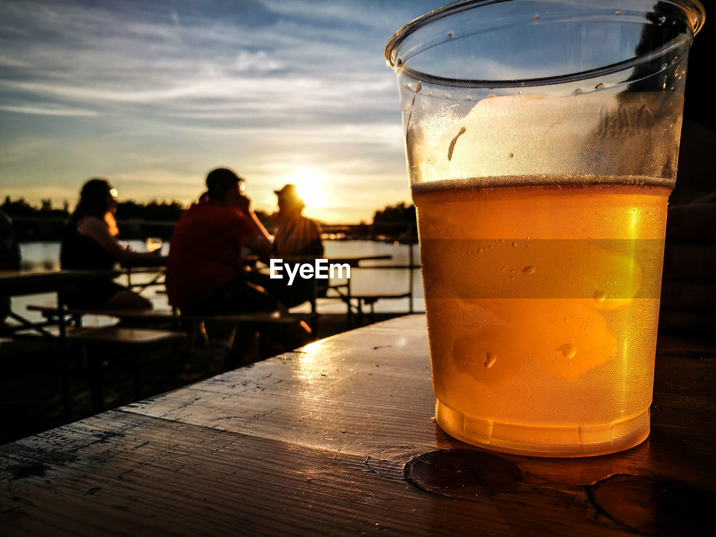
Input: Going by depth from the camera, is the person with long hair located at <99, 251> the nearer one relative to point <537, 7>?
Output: No
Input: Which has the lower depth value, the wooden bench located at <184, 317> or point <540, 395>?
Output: point <540, 395>
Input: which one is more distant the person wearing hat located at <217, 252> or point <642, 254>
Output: person wearing hat located at <217, 252>
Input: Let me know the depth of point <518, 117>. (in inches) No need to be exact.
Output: 44
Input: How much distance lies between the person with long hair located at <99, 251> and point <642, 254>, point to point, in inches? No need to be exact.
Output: 137
